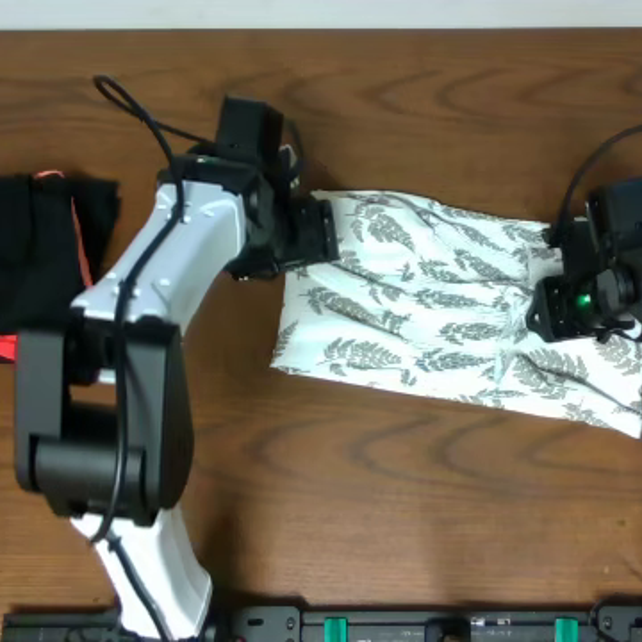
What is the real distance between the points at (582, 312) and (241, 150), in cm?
36.4
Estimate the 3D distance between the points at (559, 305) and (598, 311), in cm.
5.0
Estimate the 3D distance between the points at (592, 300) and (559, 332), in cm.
5.4
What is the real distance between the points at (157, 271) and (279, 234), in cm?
25.2
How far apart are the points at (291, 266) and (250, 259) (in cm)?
4.2
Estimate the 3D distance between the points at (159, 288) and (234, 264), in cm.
31.0
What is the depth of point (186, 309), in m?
0.559
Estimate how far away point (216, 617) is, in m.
0.707
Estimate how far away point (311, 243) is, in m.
0.818
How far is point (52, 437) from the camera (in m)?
0.486
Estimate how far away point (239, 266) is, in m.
0.833
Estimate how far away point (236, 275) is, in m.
0.862
